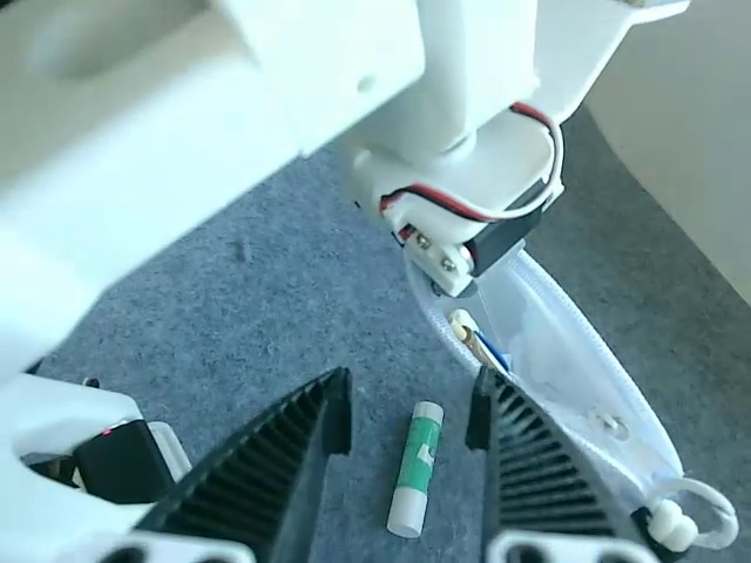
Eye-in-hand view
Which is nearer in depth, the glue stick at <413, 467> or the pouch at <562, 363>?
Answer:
the pouch
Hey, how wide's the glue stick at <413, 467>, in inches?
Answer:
0.8in
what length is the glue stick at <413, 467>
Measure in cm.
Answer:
8.2cm
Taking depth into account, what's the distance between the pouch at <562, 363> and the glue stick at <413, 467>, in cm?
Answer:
16.3cm
